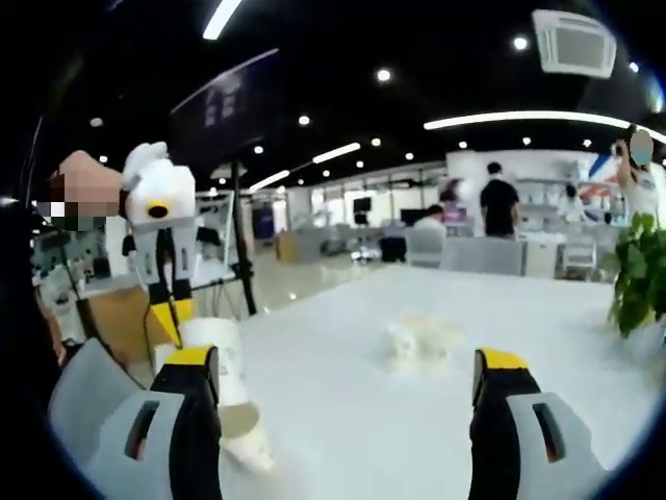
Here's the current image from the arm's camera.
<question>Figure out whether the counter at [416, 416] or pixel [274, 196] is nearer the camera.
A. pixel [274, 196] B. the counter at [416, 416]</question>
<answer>B</answer>
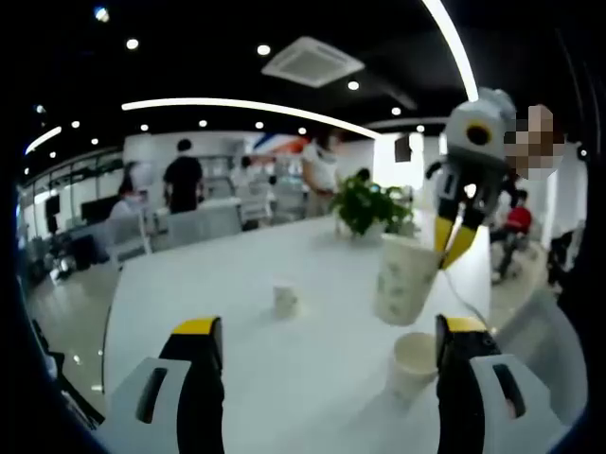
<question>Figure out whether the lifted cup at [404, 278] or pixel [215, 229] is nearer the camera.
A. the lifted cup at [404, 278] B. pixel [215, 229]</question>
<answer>A</answer>
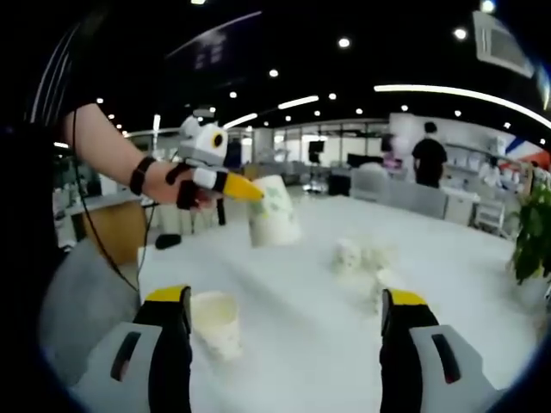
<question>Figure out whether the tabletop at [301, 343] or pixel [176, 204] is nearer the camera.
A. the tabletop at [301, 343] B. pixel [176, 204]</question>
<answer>A</answer>
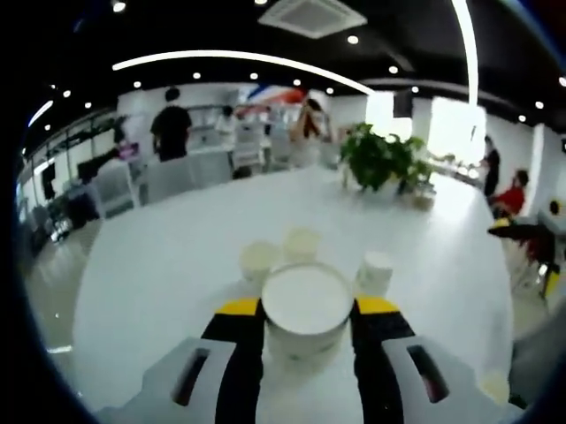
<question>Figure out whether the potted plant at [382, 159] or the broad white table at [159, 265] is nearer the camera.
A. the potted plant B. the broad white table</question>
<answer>B</answer>
